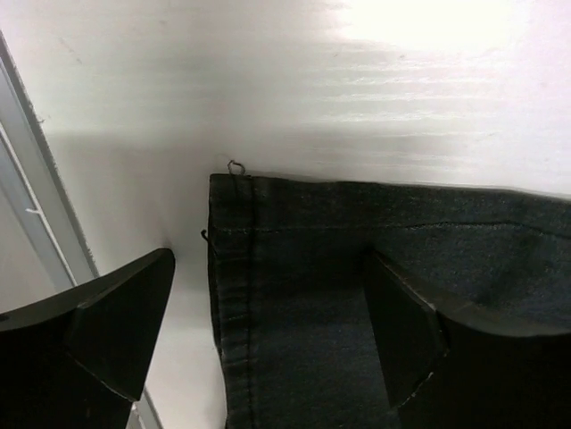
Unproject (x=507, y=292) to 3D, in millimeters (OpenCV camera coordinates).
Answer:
(98, 32, 149)

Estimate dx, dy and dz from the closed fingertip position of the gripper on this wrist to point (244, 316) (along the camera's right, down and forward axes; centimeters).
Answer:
(-1.0, 2.7, 0.5)

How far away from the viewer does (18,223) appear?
0.141 meters

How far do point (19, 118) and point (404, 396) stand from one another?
5.85 inches

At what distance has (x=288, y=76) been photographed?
0.346 ft

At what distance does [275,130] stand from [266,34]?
0.029m

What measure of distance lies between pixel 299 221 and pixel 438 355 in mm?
68

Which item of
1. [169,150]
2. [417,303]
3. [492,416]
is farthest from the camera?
[169,150]

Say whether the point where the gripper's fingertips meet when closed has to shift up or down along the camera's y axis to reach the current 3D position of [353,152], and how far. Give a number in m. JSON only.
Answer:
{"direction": "up", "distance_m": 0.039}

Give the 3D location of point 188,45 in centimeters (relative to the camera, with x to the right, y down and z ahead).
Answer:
(-2.6, -5.0, 10.0)

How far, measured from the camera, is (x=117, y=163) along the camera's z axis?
123 mm

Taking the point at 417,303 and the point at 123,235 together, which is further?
the point at 123,235

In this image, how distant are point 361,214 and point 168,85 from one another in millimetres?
81

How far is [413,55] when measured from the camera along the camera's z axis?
0.334 feet

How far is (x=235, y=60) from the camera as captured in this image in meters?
0.103

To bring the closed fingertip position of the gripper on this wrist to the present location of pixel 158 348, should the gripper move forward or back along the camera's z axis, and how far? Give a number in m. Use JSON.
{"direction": "forward", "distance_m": 0.043}

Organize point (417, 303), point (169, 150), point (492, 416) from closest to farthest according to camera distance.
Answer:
point (492, 416), point (417, 303), point (169, 150)

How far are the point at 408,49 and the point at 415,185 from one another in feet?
0.158

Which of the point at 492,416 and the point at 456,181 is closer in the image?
the point at 492,416

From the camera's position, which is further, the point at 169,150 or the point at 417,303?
the point at 169,150

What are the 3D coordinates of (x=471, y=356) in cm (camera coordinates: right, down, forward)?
(3.6, 2.6, 6.5)

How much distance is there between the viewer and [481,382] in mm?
62

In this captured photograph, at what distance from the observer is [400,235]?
0.137 m

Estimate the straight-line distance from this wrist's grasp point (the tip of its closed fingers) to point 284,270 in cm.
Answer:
1.1

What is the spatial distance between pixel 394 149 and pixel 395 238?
3.6 centimetres

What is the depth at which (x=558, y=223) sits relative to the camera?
0.134m

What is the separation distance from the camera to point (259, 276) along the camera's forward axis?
0.143 metres
